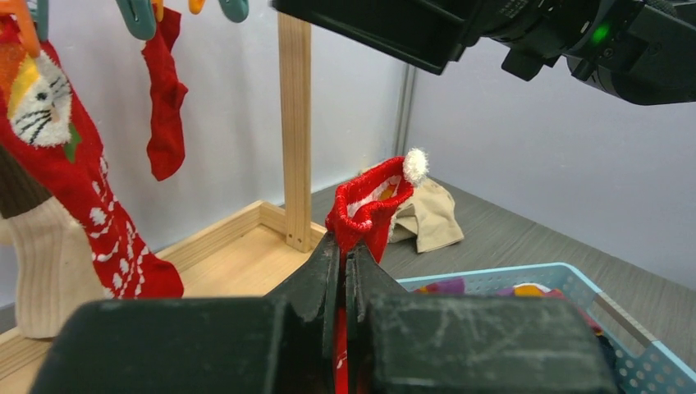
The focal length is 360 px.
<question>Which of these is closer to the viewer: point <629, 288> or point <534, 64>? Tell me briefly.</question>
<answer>That would be point <534, 64>.</answer>
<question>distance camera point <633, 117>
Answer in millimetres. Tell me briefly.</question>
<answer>Roughly 631 millimeters from the viewpoint.</answer>
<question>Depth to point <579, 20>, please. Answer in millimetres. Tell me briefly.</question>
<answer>That's 211 millimeters.</answer>
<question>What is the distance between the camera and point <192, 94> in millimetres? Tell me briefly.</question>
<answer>Its depth is about 590 millimeters.</answer>
